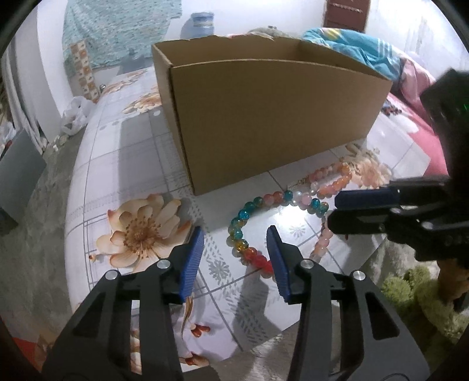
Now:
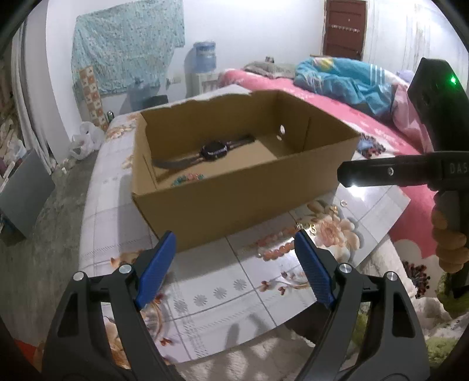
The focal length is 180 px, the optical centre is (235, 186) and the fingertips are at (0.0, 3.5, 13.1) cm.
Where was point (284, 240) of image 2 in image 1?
[334, 176]
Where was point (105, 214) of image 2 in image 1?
[101, 159]
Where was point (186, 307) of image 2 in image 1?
[227, 270]
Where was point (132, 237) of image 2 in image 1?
[138, 181]
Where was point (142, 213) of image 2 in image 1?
[175, 105]
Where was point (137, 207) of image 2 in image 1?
[171, 89]
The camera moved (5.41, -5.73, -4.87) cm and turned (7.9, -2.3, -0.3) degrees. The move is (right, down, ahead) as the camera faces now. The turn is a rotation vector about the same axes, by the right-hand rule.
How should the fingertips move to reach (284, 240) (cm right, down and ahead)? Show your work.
Same point in image 1: (334, 176)
Lens distortion: too large to triangulate
Estimated depth ≈ 22.7 cm
Right of the camera ≈ 6.5 cm
Down from the camera ≈ 7.2 cm
Offset = (right, down, depth) - fingertips = (6.5, 7.2, 22.7) - (0.0, 3.5, 13.1) = (6.5, 3.7, 9.6) cm
Would closing now pinch that exact spot? no
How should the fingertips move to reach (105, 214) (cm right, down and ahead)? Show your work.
Same point in image 1: (101, 159)
Lens distortion: too large to triangulate
Estimated depth ≈ 24.6 cm
Right of the camera ≈ -22.3 cm
Down from the camera ≈ 4.7 cm
Offset = (right, down, depth) - fingertips = (-22.3, 4.7, 24.6) - (0.0, 3.5, 13.1) = (-22.3, 1.2, 11.5) cm
Would closing now pinch that exact spot? no
